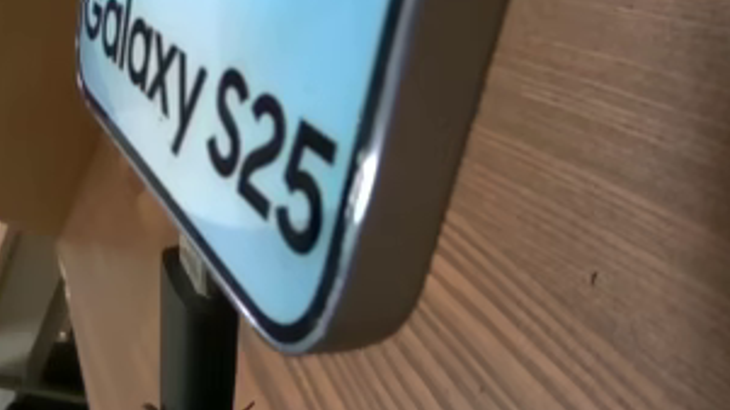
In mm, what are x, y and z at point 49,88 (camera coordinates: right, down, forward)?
(-304, -112, 717)

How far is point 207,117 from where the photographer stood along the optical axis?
6.7cm

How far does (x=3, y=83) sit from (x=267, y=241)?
0.734 meters

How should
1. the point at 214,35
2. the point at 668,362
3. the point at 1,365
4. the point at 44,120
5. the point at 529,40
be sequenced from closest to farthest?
the point at 214,35, the point at 668,362, the point at 529,40, the point at 44,120, the point at 1,365

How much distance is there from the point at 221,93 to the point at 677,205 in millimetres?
187

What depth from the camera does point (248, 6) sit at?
2.37 inches

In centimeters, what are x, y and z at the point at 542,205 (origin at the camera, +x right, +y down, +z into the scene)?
(5.4, 0.0, 26.5)

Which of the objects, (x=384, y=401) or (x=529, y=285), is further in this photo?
(x=384, y=401)

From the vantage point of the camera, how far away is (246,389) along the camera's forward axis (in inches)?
15.26

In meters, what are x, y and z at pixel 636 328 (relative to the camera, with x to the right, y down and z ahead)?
(0.069, 0.032, 0.227)

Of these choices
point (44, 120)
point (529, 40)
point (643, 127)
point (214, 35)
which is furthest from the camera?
point (44, 120)

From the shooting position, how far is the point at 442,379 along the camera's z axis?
0.920 ft

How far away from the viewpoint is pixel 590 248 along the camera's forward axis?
24.6 centimetres

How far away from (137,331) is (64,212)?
0.987 feet

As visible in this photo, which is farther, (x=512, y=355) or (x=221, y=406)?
(x=512, y=355)

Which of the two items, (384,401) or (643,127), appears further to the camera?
(384,401)

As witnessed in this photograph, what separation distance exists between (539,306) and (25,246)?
6.217 feet

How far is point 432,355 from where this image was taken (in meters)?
0.287

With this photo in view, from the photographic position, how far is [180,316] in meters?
0.085

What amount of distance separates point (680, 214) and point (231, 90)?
0.187m

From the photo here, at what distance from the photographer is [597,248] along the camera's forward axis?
244 mm

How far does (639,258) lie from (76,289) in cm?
56.3

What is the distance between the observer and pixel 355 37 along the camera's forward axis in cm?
4.9
